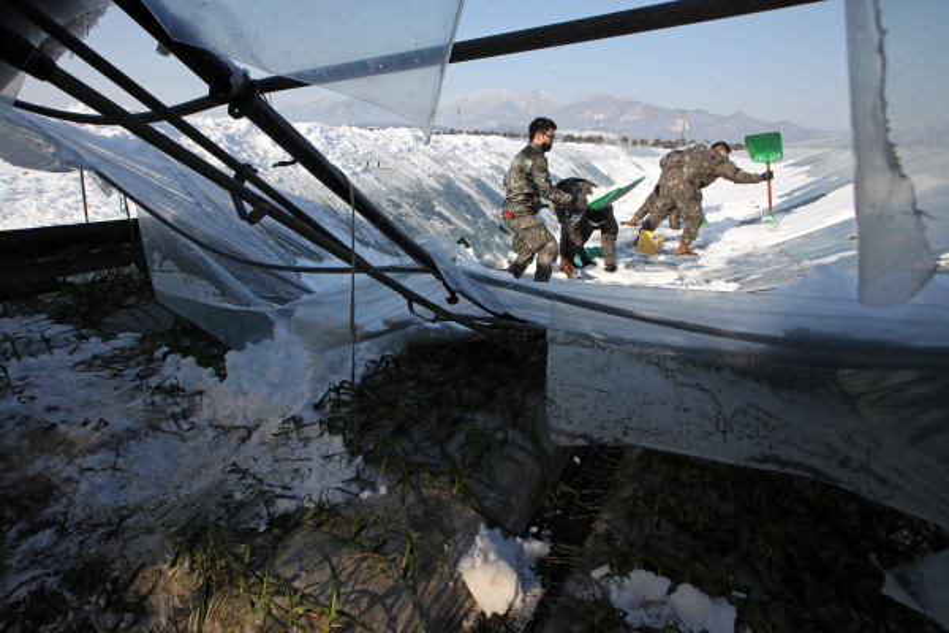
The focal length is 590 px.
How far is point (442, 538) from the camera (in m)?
2.31
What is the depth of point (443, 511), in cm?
239.9
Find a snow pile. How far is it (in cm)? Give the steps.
Position in the image: (503, 572)
Endpoints: (483, 524), (514, 611)
Size in the image = √((514 - 483)² + (611 - 524)²) = 92 px
True size ≈ 34.2 cm
Distance = focal length × true size / size in the image = 590 × 34.2 / 92 = 219.3 cm
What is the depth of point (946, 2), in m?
1.51
